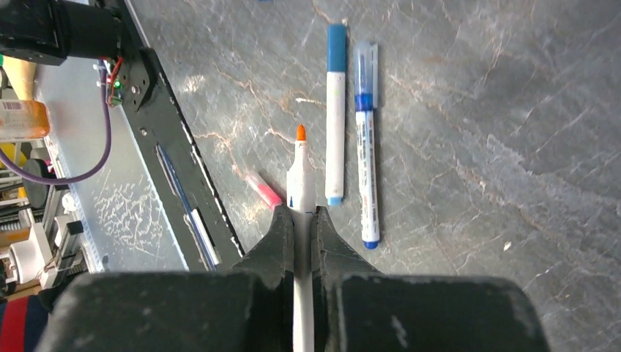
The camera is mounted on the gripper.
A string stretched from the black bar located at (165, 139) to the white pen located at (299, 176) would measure 31.5 cm.
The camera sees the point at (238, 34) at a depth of 27.8 cm.
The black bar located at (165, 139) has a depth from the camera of 38.8 cm.
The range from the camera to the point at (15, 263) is 80.2 cm.
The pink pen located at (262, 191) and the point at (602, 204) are 22.0 cm apart.
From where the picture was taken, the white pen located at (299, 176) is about 12.9 cm away.
